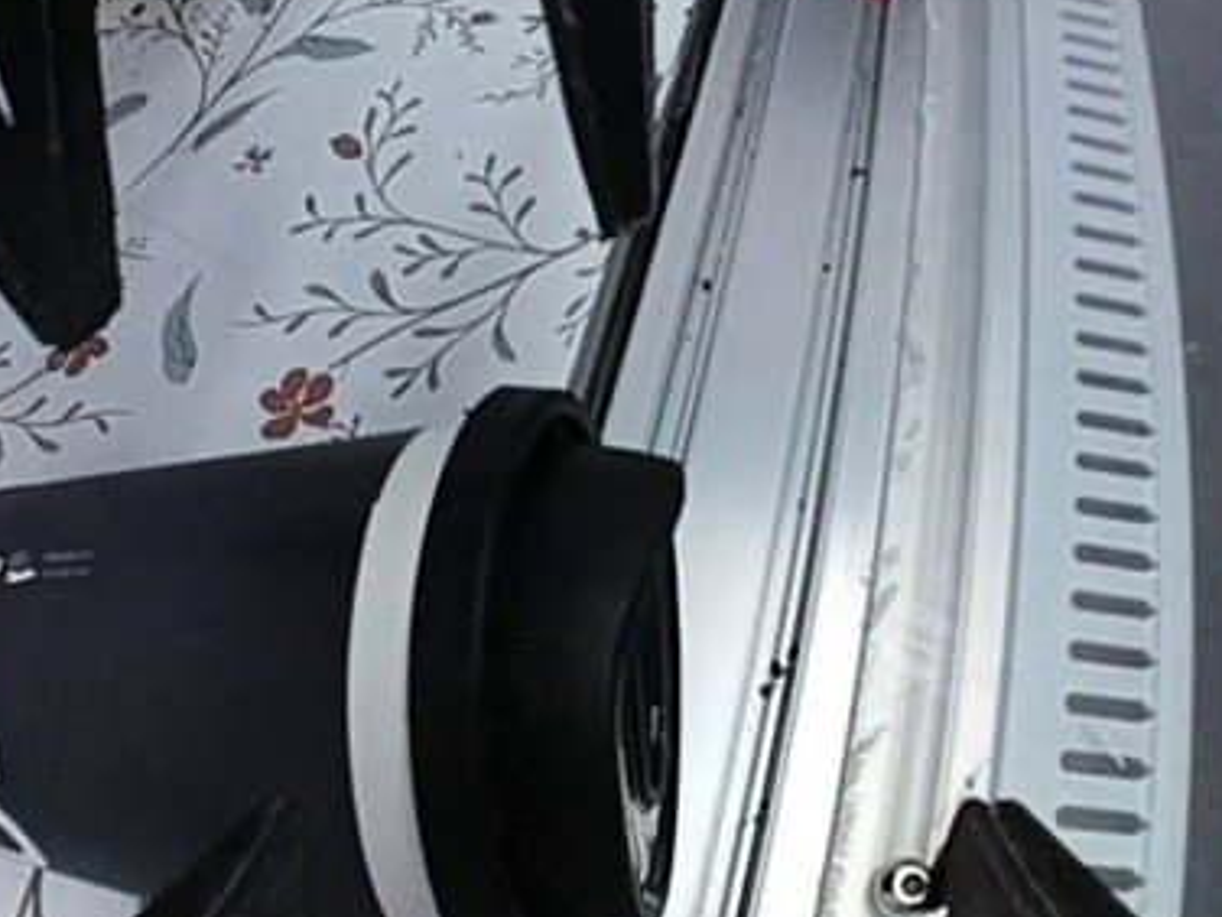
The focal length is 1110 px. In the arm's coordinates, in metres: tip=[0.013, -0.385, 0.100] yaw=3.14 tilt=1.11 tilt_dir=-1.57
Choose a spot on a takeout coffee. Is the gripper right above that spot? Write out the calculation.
Takeout coffee: at (222, 710)
Going straight down, the gripper lands at: (638, 904)
Gap right in the picture ≈ -0.051 m
Gap up in the picture ≈ 0.019 m
Picture right, in the arm's axes = (cos(yaw), sin(yaw)) = (cos(3.14), sin(3.14)) = (-1.000, 0.002)
Picture up, in the arm's axes = (-sin(yaw), cos(yaw)) = (-0.002, -1.000)
Move = gap right · picture right + gap up · picture up = -0.051 · (-1.000, 0.002) + 0.019 · (-0.002, -1.000) = (0.051, -0.019) m
Target = tip + move = (0.013, -0.385) + (0.051, -0.019) = (0.064, -0.404) m
Distance to move = √(0.051² + (-0.019)²) = 0.054 m
Lined up (within 0.02 m)? 0.054 ≥ 0.02, so no
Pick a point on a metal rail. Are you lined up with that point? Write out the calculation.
Metal rail: at (820, 382)
Going straight down, the gripper lands at: (638, 904)
Gap right in the picture ≈ 0.039 m
Gap up in the picture ≈ 0.116 m
Picture right, in the arm's axes = (cos(yaw), sin(yaw)) = (cos(3.14), sin(3.14)) = (-1.000, 0.002)
Picture up, in the arm's axes = (-sin(yaw), cos(yaw)) = (-0.002, -1.000)
Move = gap right · picture right + gap up · picture up = 0.039 · (-1.000, 0.002) + 0.116 · (-0.002, -1.000) = (-0.039, -0.116) m
Target = tip + move = (0.013, -0.385) + (-0.039, -0.116) = (-0.026, -0.501) m
Distance to move = √((-0.039)² + (-0.116)²) = 0.122 m
Lined up (within 0.02 m)? 0.122 ≥ 0.02, so no
